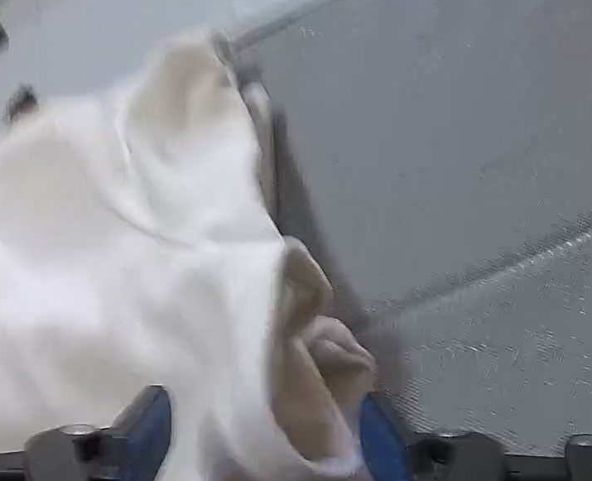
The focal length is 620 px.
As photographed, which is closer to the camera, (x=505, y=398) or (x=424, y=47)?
(x=505, y=398)

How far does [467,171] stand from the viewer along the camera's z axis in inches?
10.25

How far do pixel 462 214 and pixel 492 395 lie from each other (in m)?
0.078

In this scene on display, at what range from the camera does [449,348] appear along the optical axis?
0.736 feet

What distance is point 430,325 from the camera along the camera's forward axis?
0.232 metres

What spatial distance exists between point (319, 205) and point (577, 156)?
0.118 metres

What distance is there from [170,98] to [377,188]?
98 millimetres

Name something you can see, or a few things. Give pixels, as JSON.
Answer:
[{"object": "white garment", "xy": [74, 266]}]

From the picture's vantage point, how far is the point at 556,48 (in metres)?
0.274

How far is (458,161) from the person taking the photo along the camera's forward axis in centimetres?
26.4

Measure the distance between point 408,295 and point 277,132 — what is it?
120 millimetres

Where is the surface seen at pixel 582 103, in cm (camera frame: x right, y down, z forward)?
(12.9, -6.2, 25.3)

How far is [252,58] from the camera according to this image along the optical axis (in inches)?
14.02

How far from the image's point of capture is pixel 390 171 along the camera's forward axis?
276 millimetres

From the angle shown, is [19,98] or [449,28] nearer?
[449,28]

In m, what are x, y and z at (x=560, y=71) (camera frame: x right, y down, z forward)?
(0.125, -0.080, 0.266)

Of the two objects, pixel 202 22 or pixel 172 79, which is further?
pixel 202 22

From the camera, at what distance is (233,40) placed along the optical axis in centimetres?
37.6
